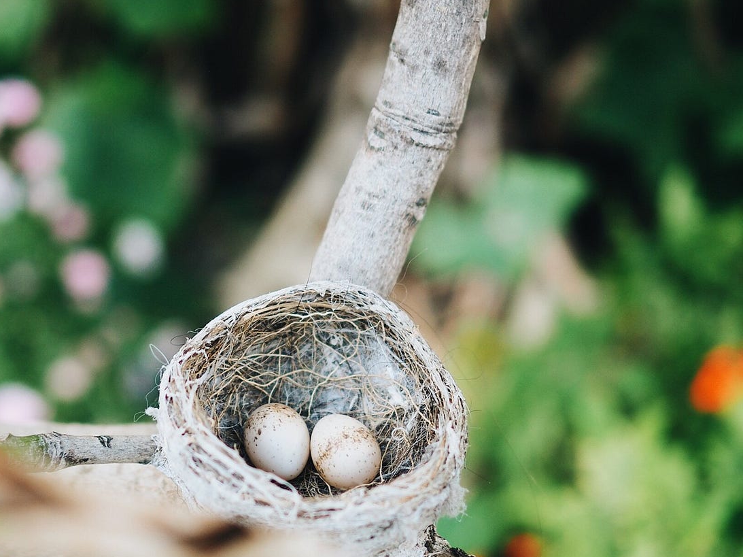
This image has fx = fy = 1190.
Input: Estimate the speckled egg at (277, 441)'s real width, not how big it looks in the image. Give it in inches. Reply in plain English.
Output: From the image, the width of the speckled egg at (277, 441) is estimated at 0.6 in.
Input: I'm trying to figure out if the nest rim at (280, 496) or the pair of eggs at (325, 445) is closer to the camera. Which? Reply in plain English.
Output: When the nest rim at (280, 496) and the pair of eggs at (325, 445) are compared by distance to the camera, the closer is the nest rim.
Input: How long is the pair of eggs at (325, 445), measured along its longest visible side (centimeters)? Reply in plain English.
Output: Tip to tip, the pair of eggs at (325, 445) measures about 3.1 cm.
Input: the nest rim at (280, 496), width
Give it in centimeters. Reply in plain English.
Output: A grasp on the nest rim at (280, 496) requires a jaw opening of about 5.6 cm.
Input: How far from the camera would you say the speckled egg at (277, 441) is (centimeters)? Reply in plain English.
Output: Seen from the camera, the speckled egg at (277, 441) lies at a depth of 26.1 cm.
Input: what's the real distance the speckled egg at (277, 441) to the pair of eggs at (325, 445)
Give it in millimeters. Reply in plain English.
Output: The distance from the speckled egg at (277, 441) to the pair of eggs at (325, 445) is 12 mm.
